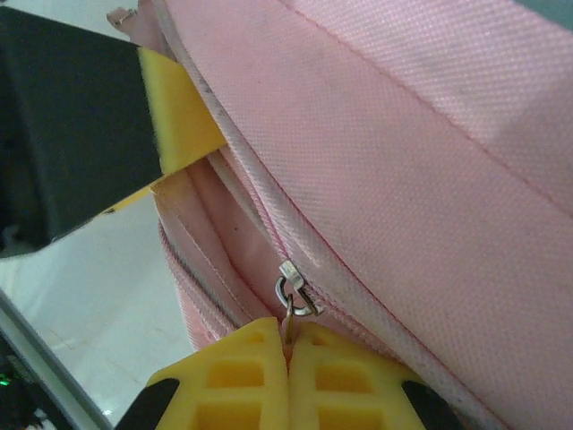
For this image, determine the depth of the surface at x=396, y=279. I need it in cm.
7.2 cm
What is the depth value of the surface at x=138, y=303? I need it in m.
0.237 m
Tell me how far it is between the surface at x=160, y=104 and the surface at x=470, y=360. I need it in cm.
9.6 cm
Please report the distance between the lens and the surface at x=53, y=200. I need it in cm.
9.0 cm
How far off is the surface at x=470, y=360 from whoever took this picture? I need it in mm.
63 mm
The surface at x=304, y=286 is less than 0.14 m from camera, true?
Yes
